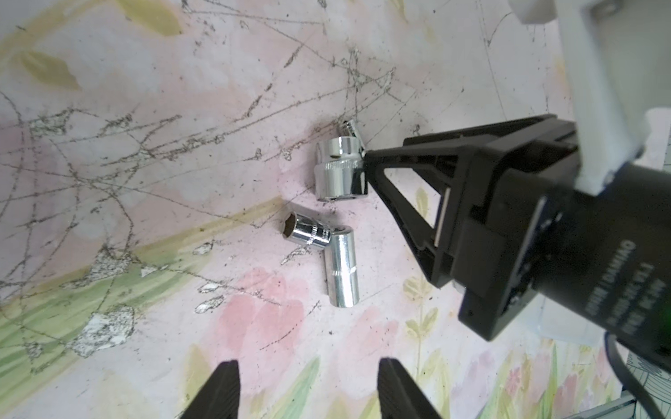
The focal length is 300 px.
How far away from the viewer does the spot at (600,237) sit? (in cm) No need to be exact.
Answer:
about 11 cm
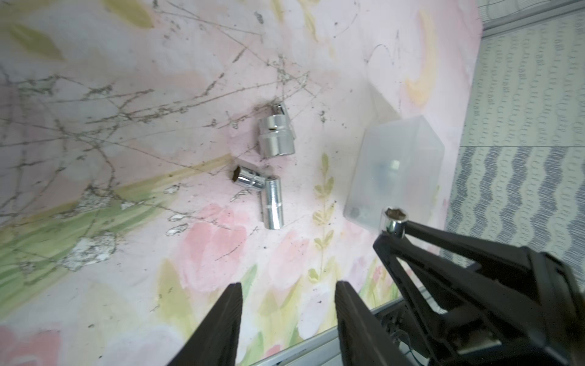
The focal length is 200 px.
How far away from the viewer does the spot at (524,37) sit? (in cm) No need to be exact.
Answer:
about 58 cm
